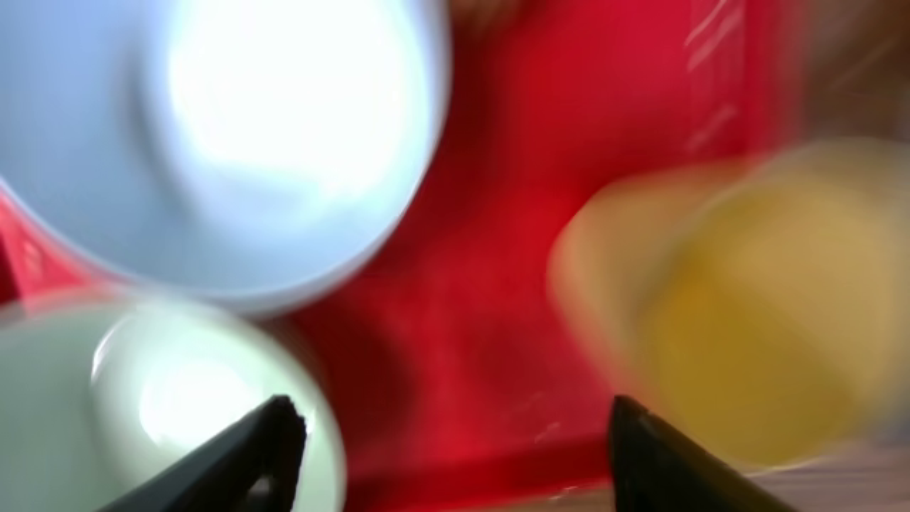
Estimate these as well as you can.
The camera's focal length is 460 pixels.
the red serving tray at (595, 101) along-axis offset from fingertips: 10 centimetres
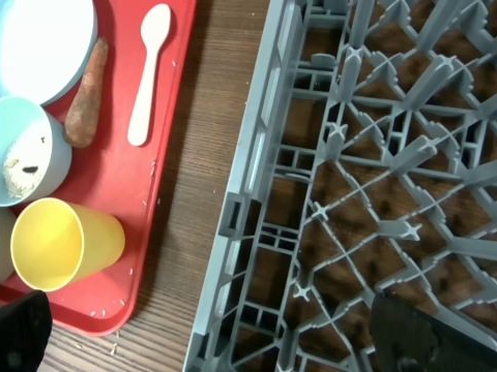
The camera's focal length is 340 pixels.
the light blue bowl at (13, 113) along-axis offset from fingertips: 30 centimetres
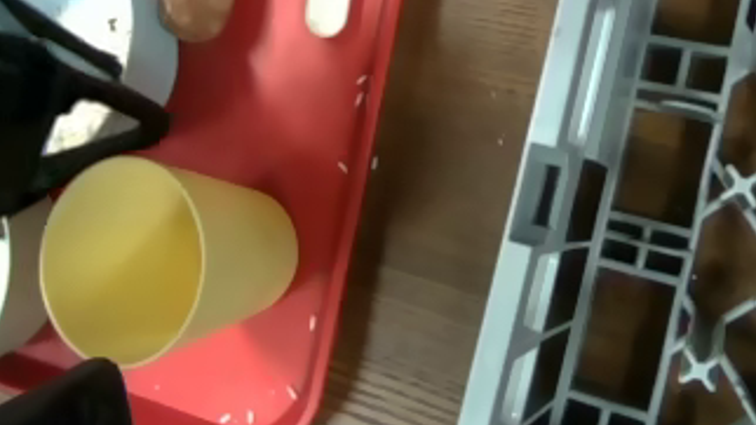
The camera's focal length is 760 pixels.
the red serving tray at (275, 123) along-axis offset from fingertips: 26 centimetres
